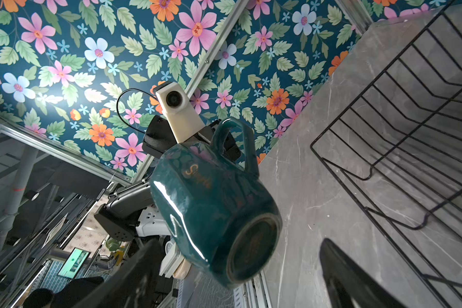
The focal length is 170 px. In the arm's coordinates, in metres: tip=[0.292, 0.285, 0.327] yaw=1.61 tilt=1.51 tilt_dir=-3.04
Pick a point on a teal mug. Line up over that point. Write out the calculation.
Teal mug: pixel (198, 179)
Where the gripper would land: below the picture
Offset right in the picture ~ -0.010 m
Offset up in the picture ~ 0.041 m
Picture right, in the arm's axes = (cos(yaw), sin(yaw)) = (cos(1.61), sin(1.61)) = (-0.039, 0.999)
Picture up, in the arm's axes = (-sin(yaw), cos(yaw)) = (-0.999, -0.039)
Move = offset right * picture right + offset up * picture up = -0.010 * (-0.039, 0.999) + 0.041 * (-0.999, -0.039) = (-0.041, -0.012) m
New position = tip + move = (0.292, 0.285) + (-0.041, -0.012) = (0.251, 0.273) m
Length of the move = sqrt((-0.041)**2 + (-0.012)**2) = 0.043 m
Already lined up (within 0.02 m)? 0.043 >= 0.02, so no
